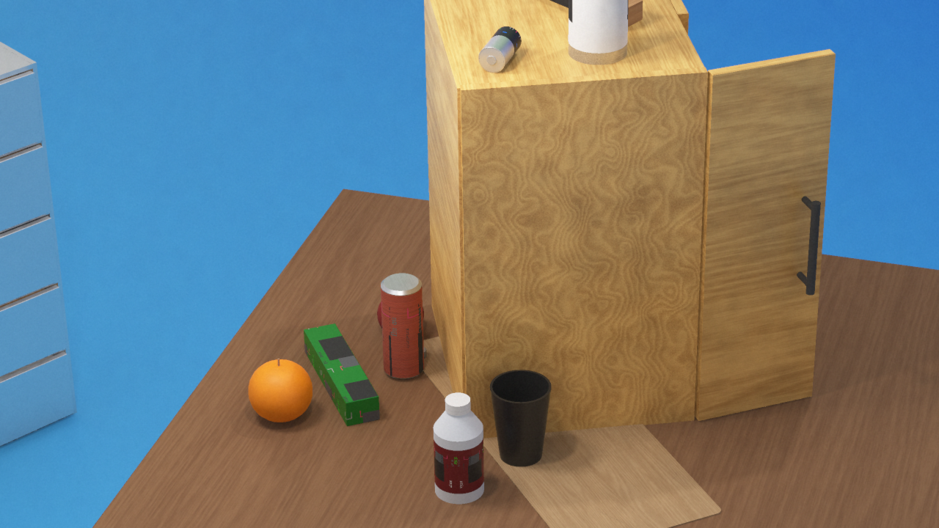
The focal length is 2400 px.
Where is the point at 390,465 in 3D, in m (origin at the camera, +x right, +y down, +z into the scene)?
(-0.097, 0.248, 2.947)

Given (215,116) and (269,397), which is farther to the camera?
(215,116)

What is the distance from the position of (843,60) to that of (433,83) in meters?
3.062

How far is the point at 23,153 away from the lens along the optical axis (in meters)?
4.267

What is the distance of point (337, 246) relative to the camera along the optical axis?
3421mm

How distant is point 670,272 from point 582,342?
0.460 feet

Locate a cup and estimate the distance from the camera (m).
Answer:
(520, 415), 2.888 m

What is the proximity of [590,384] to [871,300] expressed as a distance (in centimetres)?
50.8

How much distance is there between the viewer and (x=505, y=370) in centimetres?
294.7

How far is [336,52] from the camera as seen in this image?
5989mm

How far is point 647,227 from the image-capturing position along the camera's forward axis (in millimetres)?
2873

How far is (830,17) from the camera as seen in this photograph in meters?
6.131

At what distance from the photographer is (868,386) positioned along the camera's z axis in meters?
3.085

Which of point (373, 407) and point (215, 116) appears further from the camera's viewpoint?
point (215, 116)

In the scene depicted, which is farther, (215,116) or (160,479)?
(215,116)

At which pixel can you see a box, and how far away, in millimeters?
(341,375), 3060 millimeters

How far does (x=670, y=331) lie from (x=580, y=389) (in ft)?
0.438

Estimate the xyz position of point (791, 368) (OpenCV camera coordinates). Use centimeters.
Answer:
(40.8, 13.2, 302.8)

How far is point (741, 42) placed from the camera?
6004 mm
